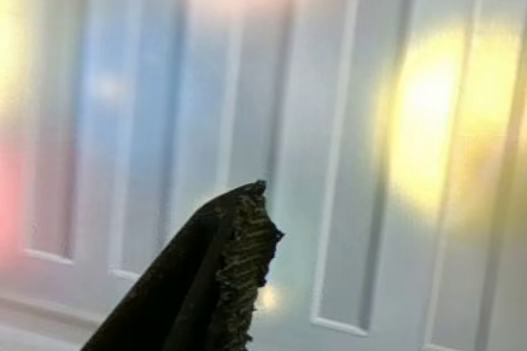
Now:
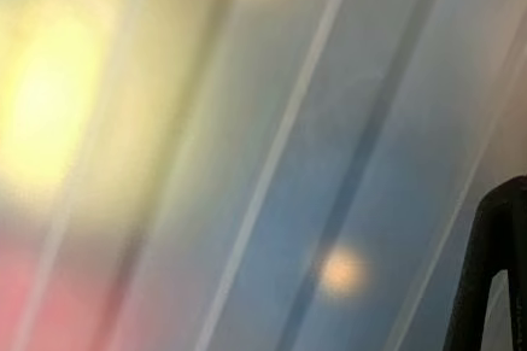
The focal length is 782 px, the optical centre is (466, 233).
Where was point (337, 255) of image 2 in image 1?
[94, 72]
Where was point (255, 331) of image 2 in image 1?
[63, 135]
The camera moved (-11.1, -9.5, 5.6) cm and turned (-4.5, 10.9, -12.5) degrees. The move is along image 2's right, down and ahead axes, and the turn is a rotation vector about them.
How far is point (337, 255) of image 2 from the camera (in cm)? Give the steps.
Match in image 1: (94, 72)
Lens distortion: small
Without the rotation = (94, 72) rotated by (4.5, -10.9, 12.5) degrees = (-61, -122)
Shift in x = -61 - 337 = -398 px
Pixels from centre = -61 - 466 = -527 px
Depth = (focal length * move right - pixels from centre * move ahead) / shift = (782 * (-11.1) - (-527) * 5.6) / (-398) = (-8680.2 - (-2951.2)) / (-398) = -5729 / (-398) = 14.4 cm
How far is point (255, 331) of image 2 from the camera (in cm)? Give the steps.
Match in image 1: (63, 135)
Lens distortion: small
Without the rotation = (63, 135) rotated by (4.5, -10.9, 12.5) degrees = (-113, -61)
Shift in y = -61 - 331 = -392 px
Pixels from centre = -61 - 233 = -294 px
Depth = (focal length * move down - pixels from centre * move ahead) / shift = (782 * (-9.5) - (-294) * 5.6) / (-392) = (-7429 - (-1646.4)) / (-392) = -5782.6 / (-392) = 14.8 cm
